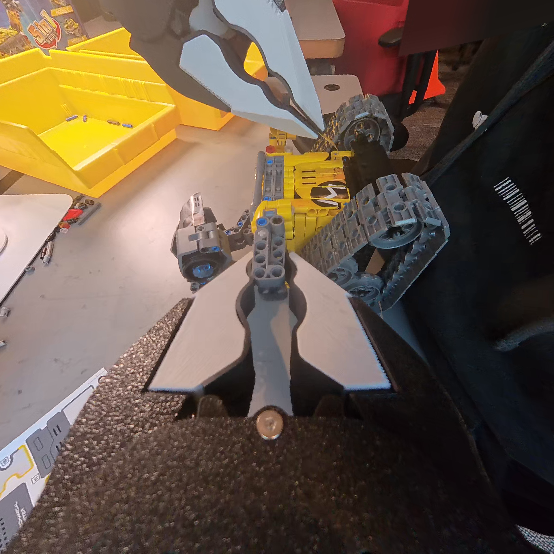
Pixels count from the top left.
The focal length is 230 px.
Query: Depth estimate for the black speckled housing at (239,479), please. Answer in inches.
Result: 1.7 inches
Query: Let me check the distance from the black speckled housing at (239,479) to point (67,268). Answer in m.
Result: 0.330 metres
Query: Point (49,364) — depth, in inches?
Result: 8.2 inches
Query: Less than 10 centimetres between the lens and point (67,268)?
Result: No
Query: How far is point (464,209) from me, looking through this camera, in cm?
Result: 18.3 centimetres
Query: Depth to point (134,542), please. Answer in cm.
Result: 3.7 centimetres
